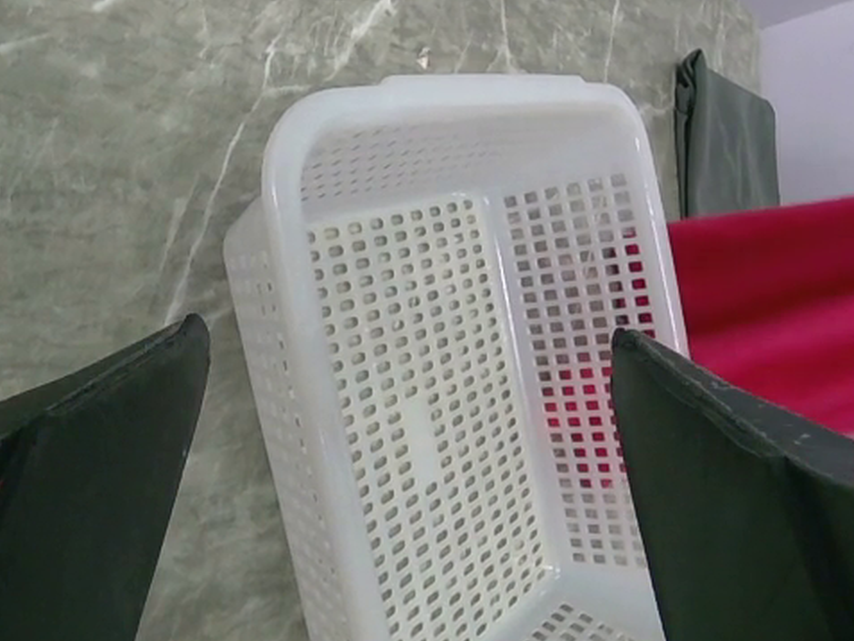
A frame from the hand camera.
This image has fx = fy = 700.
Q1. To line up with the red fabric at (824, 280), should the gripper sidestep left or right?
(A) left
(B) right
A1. B

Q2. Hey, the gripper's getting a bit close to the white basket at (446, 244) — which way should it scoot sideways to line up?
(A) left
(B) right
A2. B

